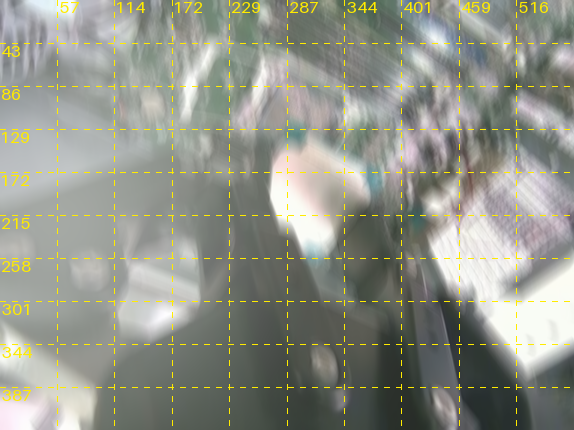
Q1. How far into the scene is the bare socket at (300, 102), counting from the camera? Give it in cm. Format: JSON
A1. {"value_cm": 29.6}

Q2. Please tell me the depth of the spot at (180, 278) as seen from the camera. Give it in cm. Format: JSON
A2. {"value_cm": 22.5}

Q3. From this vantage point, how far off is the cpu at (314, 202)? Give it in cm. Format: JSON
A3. {"value_cm": 14.9}

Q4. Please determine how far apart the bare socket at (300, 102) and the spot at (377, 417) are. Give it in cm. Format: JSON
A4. {"value_cm": 26.5}

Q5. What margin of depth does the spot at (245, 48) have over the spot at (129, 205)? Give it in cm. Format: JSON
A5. {"value_cm": 20.0}

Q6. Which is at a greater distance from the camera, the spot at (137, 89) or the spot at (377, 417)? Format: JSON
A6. {"value": "spot at (137, 89)"}

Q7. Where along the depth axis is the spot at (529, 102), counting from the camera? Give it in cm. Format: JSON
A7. {"value_cm": 27.3}

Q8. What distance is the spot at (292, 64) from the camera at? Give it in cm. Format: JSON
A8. {"value_cm": 28.2}

